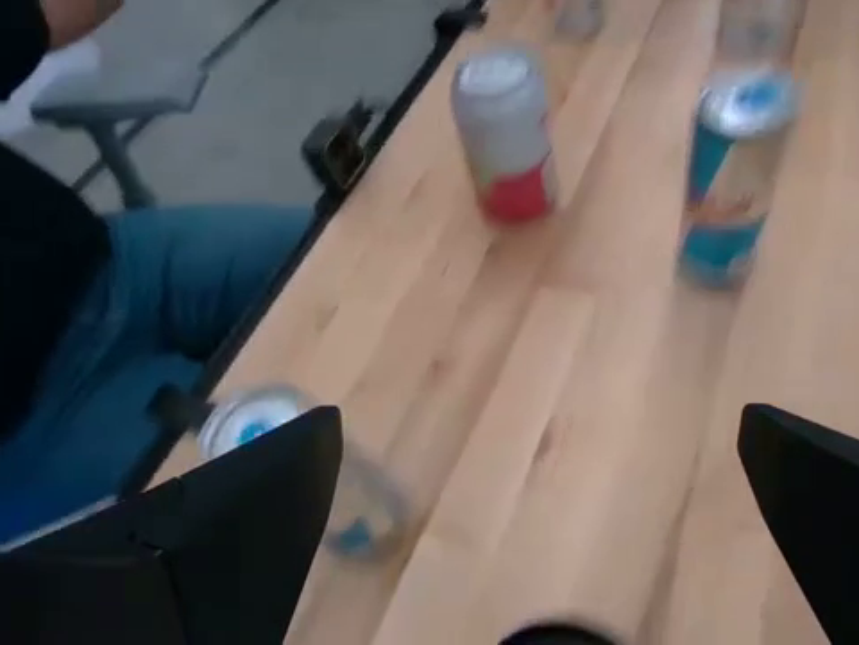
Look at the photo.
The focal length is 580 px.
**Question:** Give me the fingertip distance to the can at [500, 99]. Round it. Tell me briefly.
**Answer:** The straight-line distance between the gripper tips and the can at [500, 99] is 30 cm.

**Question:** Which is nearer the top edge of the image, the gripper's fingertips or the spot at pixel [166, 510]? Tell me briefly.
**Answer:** The gripper's fingertips are nearer the top of the image than the spot at pixel [166, 510].

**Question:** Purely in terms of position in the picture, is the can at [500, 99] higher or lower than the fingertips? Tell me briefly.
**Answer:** The can at [500, 99] is higher in the picture.

